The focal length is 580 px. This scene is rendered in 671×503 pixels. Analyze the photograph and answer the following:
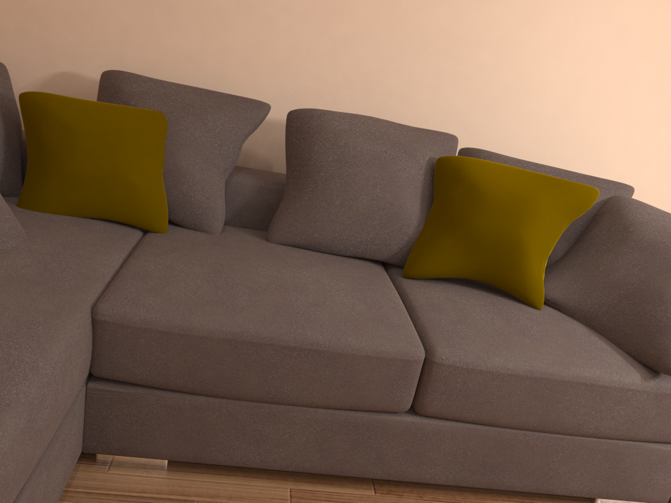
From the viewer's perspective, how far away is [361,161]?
2367 millimetres

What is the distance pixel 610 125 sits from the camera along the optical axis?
3089mm

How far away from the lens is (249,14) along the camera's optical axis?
274 centimetres

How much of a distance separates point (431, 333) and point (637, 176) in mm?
2004

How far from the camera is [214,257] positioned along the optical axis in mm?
2094

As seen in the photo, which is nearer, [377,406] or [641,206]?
[377,406]

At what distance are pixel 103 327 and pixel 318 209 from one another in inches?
39.7

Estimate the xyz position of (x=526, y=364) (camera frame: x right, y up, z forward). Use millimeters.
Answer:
(602, -356, 1831)

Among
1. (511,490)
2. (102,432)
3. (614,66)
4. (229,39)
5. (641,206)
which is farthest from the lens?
(614,66)

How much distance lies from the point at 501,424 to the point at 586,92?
76.6 inches

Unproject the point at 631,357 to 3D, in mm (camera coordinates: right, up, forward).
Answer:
(1017, -364, 1998)

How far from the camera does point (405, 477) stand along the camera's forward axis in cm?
193

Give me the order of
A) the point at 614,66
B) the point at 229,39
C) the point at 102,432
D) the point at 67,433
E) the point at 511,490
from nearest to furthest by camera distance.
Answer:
the point at 67,433, the point at 102,432, the point at 511,490, the point at 229,39, the point at 614,66

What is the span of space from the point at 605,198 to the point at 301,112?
4.40 feet

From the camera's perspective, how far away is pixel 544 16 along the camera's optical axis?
287 centimetres

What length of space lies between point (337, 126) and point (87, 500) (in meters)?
1.61

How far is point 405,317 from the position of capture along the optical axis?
6.41ft

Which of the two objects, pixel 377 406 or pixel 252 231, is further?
pixel 252 231

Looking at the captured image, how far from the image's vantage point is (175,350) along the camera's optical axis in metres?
1.68

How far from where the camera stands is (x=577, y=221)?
8.02 ft

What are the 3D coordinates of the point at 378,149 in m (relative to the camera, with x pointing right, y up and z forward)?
(0.18, 0.42, 2.40)

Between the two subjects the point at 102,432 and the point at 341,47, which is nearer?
the point at 102,432

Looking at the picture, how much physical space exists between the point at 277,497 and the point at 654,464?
4.26ft
